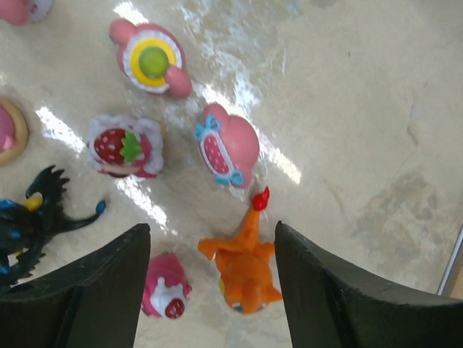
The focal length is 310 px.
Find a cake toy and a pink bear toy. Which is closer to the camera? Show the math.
Cake toy: at (152, 61), depth ≈ 17.5 cm
Pink bear toy: at (168, 288), depth ≈ 20.9 cm
Compare the depths: 17.5 < 20.9
Closer to the camera: cake toy
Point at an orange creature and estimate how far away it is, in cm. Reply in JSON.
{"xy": [242, 258], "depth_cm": 22.8}
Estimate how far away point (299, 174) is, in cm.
25.4
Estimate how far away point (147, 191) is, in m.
0.247
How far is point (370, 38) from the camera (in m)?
0.237
